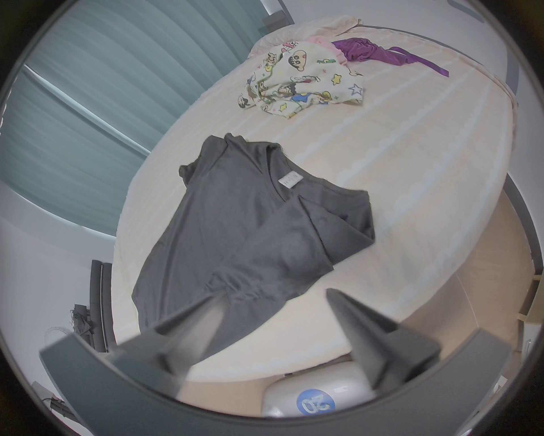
**Question:** Estimate the distance between the camera and point (289, 324).
[A] 30.7 cm
[B] 14.8 cm
**Answer:** B

**Question:** hey which is further back, point (179, 233) or point (271, 232)
[A] point (271, 232)
[B] point (179, 233)
**Answer:** B

**Question:** Depth reading at point (197, 102)?
[A] 78.3 cm
[B] 169.0 cm
[C] 364.7 cm
[D] 787.3 cm
**Answer:** A

**Question:** Camera-to-point (159, 282) range?
[A] 6.4 cm
[B] 28.2 cm
[C] 3.0 cm
[D] 13.4 cm
**Answer:** B

**Question:** Say which is nearer to the lens: point (254, 192) or point (276, 276).
[A] point (254, 192)
[B] point (276, 276)
**Answer:** B

